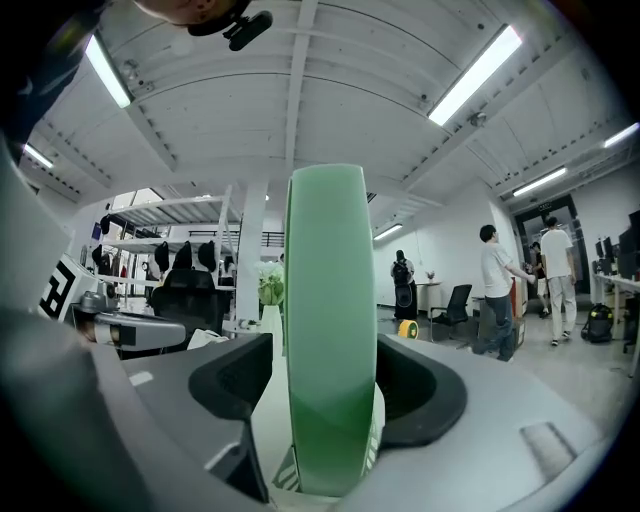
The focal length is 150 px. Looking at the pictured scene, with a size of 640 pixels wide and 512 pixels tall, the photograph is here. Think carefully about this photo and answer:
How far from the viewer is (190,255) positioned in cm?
109.2

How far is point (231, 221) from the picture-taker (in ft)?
5.926

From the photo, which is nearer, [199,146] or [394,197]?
[199,146]

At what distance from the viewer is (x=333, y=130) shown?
1535mm

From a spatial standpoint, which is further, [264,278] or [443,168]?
[443,168]

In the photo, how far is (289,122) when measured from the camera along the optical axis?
1.277 meters

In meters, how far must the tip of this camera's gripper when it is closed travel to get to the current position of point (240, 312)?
1.882

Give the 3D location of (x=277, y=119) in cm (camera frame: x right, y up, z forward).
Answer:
(-49.0, 160.9, 135.8)

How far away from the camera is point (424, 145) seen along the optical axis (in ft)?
5.074

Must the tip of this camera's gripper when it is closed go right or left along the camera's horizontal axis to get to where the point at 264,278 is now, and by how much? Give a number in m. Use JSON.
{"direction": "left", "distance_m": 0.156}

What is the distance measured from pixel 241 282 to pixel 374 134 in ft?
8.046

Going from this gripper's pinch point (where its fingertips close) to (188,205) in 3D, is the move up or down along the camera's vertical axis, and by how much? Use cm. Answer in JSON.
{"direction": "up", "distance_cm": 62.7}

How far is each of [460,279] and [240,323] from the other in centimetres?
343.7

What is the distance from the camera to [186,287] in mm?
876

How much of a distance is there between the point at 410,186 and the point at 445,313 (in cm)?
223.3

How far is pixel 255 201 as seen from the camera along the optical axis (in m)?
1.866

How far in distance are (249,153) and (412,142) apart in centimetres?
226.6

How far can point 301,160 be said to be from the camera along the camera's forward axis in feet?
6.690

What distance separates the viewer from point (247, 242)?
1753mm

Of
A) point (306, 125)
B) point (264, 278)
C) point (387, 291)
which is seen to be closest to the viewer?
point (264, 278)

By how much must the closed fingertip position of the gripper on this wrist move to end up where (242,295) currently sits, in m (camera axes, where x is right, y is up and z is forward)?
(-0.903, -0.385, 1.542)

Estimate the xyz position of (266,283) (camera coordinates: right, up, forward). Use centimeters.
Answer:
(-15.8, -7.5, 43.3)

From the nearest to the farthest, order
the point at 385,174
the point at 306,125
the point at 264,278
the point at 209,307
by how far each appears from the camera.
1. the point at 264,278
2. the point at 209,307
3. the point at 306,125
4. the point at 385,174

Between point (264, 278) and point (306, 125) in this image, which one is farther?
point (306, 125)

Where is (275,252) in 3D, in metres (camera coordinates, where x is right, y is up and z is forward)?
(-1.636, 0.215, 5.463)

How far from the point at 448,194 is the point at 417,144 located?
1583 mm

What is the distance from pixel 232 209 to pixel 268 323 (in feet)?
5.075
